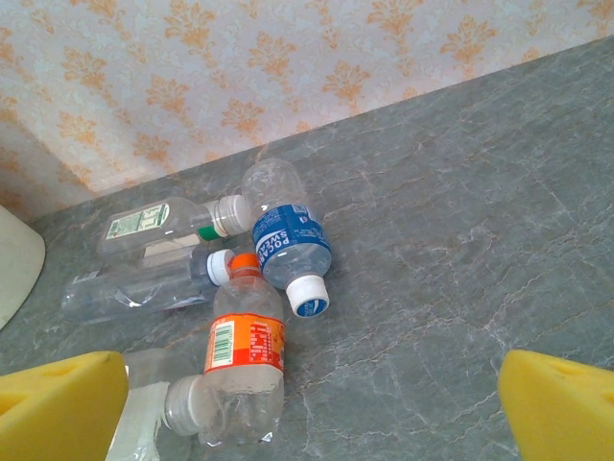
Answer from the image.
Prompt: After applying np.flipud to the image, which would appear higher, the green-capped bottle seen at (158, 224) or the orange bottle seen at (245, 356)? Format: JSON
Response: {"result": "the orange bottle"}

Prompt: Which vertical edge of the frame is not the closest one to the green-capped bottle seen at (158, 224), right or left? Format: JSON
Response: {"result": "right"}

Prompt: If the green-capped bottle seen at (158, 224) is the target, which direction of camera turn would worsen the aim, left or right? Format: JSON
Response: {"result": "right"}

